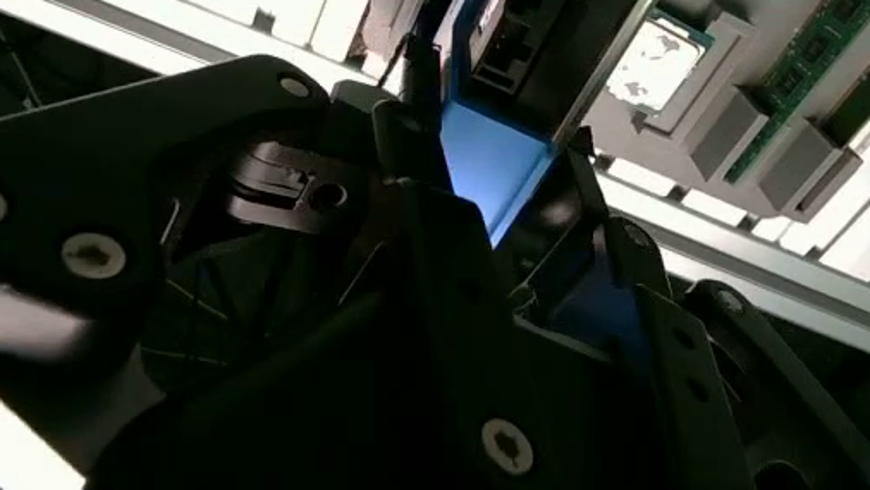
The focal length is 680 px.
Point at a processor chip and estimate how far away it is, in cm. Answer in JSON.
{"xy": [661, 57], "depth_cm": 25.7}
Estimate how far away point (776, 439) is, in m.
0.10
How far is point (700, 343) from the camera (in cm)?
9.4
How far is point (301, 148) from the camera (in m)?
0.11
